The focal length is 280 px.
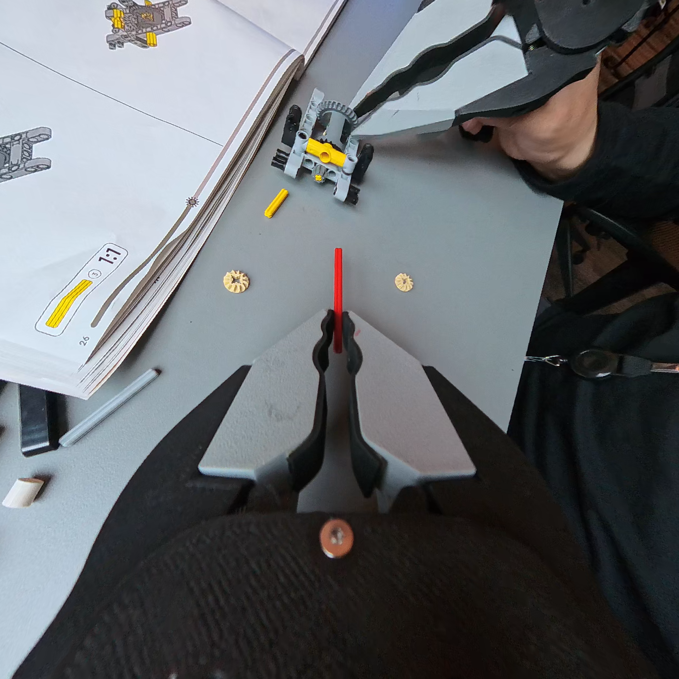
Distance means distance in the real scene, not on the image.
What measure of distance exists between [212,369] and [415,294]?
133 mm

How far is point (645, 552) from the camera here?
0.200m

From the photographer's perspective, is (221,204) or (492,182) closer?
(221,204)

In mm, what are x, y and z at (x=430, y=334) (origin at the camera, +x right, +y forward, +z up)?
(59, 187, 3)

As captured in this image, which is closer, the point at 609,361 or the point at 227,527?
the point at 227,527

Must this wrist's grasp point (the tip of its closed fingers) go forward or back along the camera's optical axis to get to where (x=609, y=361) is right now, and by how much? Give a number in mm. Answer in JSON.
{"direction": "forward", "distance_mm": 89}

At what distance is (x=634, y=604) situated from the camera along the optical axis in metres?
0.212

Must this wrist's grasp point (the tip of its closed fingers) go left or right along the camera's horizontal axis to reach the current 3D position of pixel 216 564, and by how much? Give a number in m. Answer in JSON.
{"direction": "left", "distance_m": 0.020}

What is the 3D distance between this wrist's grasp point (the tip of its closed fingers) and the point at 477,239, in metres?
0.151

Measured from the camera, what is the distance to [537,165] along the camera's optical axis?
26.1 cm

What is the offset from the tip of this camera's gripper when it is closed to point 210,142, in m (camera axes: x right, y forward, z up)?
(-0.073, 0.010, 0.097)

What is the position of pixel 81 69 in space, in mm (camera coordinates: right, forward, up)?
(-140, 155, 147)

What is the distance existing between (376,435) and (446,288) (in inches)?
6.29

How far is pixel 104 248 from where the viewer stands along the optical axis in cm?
13.0

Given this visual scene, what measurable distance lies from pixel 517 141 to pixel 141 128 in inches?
10.66

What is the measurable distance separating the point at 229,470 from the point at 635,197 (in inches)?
17.07

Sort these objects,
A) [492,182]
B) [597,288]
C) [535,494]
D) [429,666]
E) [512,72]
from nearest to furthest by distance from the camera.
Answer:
[429,666], [535,494], [512,72], [492,182], [597,288]

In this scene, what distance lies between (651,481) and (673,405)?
0.057 meters

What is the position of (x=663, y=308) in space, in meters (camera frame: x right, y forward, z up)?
(0.287, 0.252, 0.027)

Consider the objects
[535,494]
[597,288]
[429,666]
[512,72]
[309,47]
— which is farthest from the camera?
[597,288]

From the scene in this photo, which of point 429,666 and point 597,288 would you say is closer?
point 429,666

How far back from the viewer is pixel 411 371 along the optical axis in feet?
0.307

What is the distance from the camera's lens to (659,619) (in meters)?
0.195

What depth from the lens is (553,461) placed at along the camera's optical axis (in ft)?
0.822

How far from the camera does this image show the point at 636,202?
30.0cm

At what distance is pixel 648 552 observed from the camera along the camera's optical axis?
19.9 centimetres

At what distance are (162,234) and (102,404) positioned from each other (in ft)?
0.270
